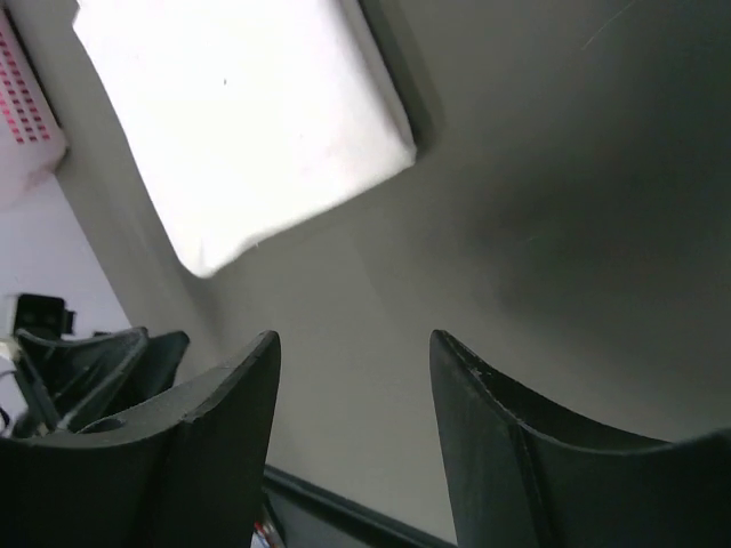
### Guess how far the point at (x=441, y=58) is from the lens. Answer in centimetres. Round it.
~13 cm.

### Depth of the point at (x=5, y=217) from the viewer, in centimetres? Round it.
~74 cm.

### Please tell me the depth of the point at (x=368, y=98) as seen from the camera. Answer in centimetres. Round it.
~14 cm.

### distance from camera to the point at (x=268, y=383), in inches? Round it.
~5 in.

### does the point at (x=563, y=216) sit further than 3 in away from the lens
Yes.

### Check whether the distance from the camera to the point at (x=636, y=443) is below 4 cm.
No.

